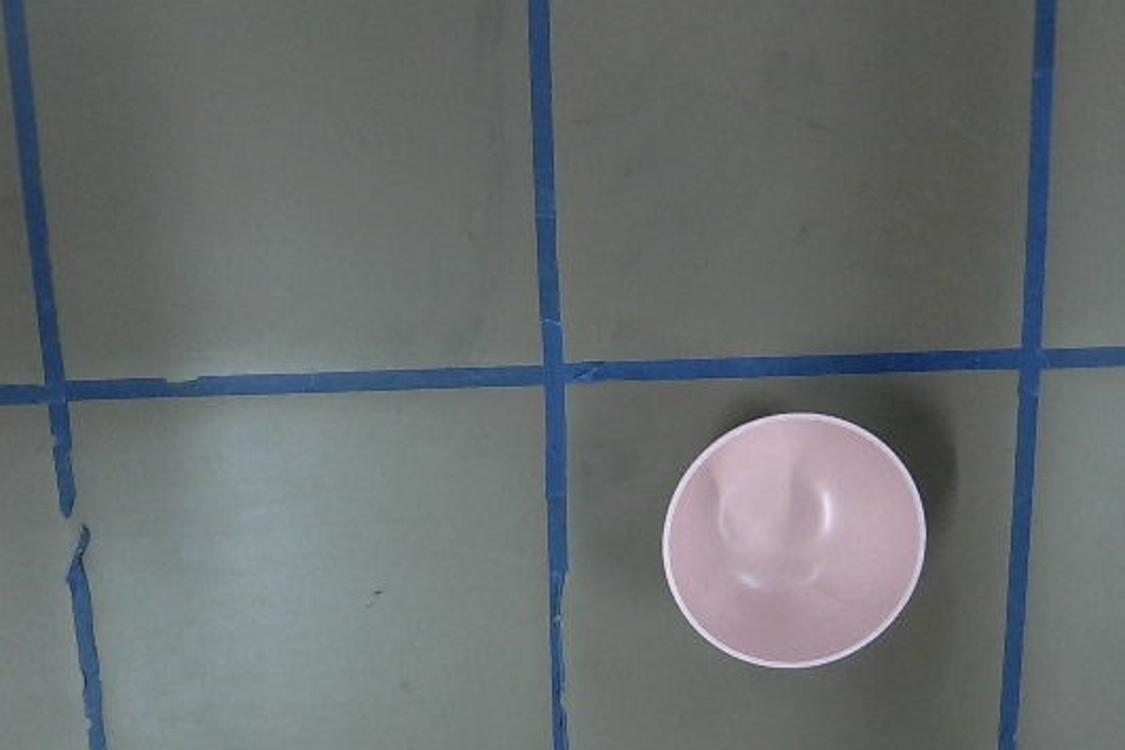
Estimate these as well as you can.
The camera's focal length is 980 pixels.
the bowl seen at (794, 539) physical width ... 12 cm.
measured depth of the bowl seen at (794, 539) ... 49 cm.
